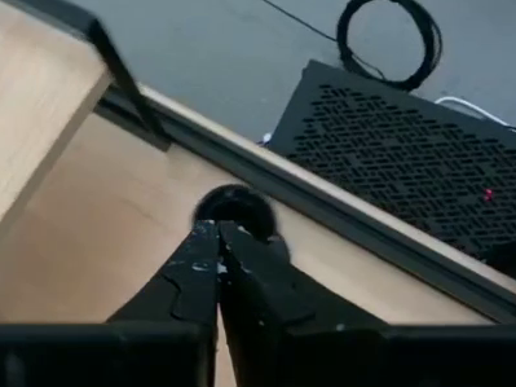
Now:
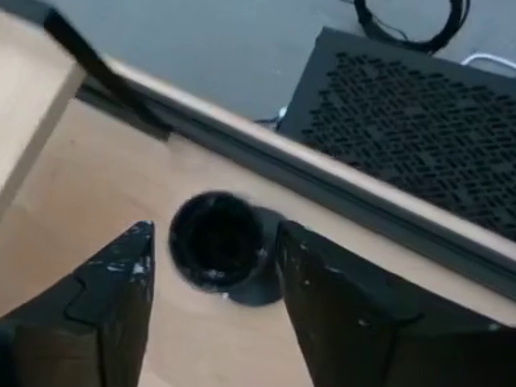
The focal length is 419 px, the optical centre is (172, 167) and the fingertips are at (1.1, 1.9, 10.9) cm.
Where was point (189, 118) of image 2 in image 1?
[192, 131]
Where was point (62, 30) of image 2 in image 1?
[100, 38]
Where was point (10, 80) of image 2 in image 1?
[41, 82]
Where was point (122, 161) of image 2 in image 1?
[124, 168]
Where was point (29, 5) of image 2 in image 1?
[74, 14]
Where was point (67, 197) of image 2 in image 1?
[69, 199]
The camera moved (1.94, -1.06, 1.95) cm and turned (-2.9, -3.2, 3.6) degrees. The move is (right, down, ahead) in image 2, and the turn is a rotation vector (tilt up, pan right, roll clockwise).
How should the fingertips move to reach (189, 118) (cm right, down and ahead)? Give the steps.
Same point in image 1: (192, 131)
Lens distortion: small
Corrected for the turn = (192, 131) rotated by (2.9, 3.2, -3.6) degrees = (213, 107)
Parallax in x = 213 - 189 = 24 px
Pixels from centre = 213 - 172 = 41 px
Depth = (focal length * move right - pixels from centre * move ahead) / parallax = (419 * 1.94 - 41 * 1.95) / 24 = (812.86 - 79.95) / 24 = 732.91 / 24 = 30.5 cm
Right of the camera = (x - centre x) * depth / focal length = (189 - 172) * 30.5 / 419 = 1.2 cm
Down from the camera = (y - centre y) * depth / focal length = (118 - 167) * 30.5 / 419 = -3.6 cm
Offset = (right, down, depth) - fingertips = (1.2, -3.6, 30.5) - (1.1, 1.9, 10.9) = (0.1, -5.5, 19.6) cm
Would closing now pinch that exact spot? no
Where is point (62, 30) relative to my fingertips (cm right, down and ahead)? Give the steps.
Same point in image 1: (100, 38)
Lens distortion: small
Corrected for the turn = (100, 38) rotated by (2.9, 3.2, -3.6) degrees = (114, 20)
Parallax in x = 114 - 62 = 52 px
Pixels from centre = 114 - 172 = -58 px
Depth = (focal length * move right - pixels from centre * move ahead) / parallax = (419 * 1.94 - (-58) * 1.95) / 52 = (812.86 - (-113.1)) / 52 = 925.96 / 52 = 17.8 cm
Right of the camera = (x - centre x) * depth / focal length = (62 - 172) * 17.8 / 419 = -4.7 cm
Down from the camera = (y - centre y) * depth / focal length = (30 - 167) * 17.8 / 419 = -5.8 cm
Offset = (right, down, depth) - fingertips = (-4.7, -5.8, 17.8) - (1.1, 1.9, 10.9) = (-5.8, -7.7, 6.9) cm
Would closing now pinch that exact spot? no
